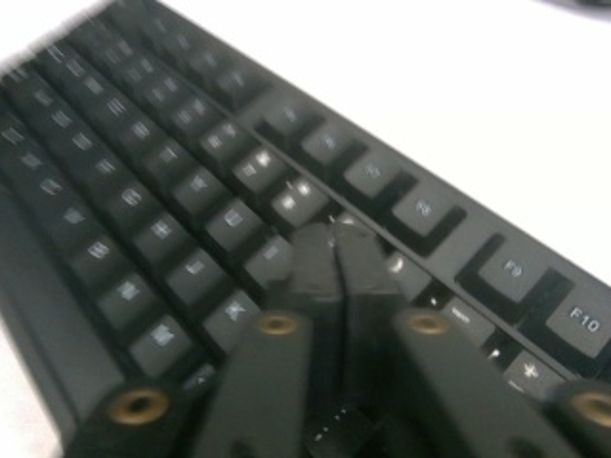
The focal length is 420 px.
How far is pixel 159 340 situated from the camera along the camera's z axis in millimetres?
112

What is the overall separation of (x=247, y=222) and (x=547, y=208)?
0.099m

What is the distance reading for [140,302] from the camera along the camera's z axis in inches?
4.68

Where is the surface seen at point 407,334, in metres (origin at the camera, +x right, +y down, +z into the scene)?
(0.016, 0.017, 0.066)

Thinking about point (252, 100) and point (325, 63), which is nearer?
point (252, 100)

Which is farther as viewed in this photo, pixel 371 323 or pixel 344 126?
pixel 344 126

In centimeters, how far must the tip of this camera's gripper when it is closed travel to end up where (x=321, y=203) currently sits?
1.9

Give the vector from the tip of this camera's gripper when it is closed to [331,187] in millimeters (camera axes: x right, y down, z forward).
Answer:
(3, -19, 19)

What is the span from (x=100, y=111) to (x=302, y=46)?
0.316ft

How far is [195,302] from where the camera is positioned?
11.6 centimetres

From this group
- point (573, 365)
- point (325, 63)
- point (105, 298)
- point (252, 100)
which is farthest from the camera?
point (325, 63)

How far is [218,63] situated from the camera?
0.162 meters

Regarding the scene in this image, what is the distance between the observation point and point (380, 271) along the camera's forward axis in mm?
79

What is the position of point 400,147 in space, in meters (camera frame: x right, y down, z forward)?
(0.036, -0.031, 0.160)

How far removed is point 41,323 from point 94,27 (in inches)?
5.63

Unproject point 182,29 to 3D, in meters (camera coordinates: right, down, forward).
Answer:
(-0.054, -0.087, 0.178)

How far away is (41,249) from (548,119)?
0.188 m

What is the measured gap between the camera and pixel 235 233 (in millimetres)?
124

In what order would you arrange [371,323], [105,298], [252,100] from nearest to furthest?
1. [371,323]
2. [105,298]
3. [252,100]

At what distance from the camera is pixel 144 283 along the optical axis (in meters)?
0.122

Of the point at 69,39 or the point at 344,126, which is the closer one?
the point at 344,126

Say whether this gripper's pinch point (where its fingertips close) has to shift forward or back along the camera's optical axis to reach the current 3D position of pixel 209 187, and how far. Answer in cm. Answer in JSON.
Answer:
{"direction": "forward", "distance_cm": 2.1}

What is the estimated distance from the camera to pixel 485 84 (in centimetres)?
17.1

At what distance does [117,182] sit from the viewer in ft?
0.466

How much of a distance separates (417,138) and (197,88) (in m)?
0.088

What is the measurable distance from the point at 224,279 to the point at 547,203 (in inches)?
4.30

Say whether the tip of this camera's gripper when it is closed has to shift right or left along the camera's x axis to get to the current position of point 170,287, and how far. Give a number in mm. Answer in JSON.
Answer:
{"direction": "left", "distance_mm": 44}
